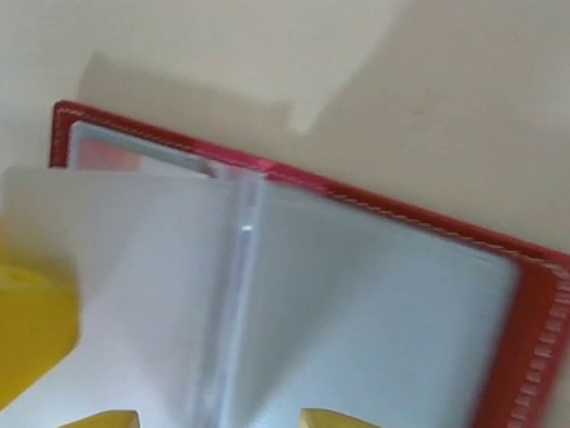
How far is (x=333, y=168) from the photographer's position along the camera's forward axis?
0.149m

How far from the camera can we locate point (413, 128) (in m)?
0.137

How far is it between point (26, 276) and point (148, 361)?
4.3 cm

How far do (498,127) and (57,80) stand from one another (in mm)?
140

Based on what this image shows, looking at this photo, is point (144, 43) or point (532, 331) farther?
point (144, 43)

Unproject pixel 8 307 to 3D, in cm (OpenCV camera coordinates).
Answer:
(-5.3, 1.8, 11.1)

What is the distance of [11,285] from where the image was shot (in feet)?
0.372

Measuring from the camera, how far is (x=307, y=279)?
0.147 m

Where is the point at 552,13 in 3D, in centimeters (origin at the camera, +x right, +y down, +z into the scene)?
(5.0, -3.8, 12.0)

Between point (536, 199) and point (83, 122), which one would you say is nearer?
point (536, 199)

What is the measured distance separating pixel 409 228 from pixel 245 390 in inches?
2.53

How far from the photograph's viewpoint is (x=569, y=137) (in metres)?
0.122

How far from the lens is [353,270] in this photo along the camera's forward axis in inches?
5.51

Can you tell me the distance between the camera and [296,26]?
14.8cm

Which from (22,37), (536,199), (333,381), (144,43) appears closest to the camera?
(536,199)

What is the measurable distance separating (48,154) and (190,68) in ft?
0.234

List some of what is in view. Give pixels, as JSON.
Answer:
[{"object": "raised clear sleeve", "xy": [122, 285]}]

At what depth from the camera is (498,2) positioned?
0.125m
